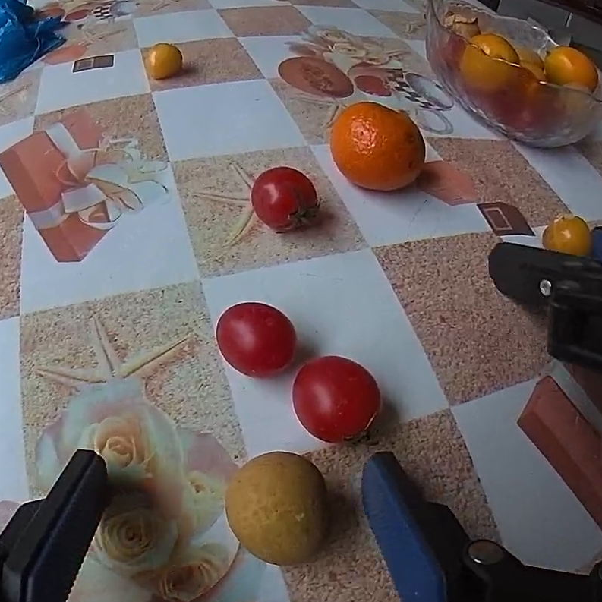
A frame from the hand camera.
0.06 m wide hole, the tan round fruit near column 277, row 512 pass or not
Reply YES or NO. YES
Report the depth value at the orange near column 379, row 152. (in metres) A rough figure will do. roughly 0.16 m
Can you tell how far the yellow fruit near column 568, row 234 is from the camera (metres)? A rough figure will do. roughly 0.15 m
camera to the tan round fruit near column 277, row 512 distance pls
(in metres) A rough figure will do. roughly 0.10 m
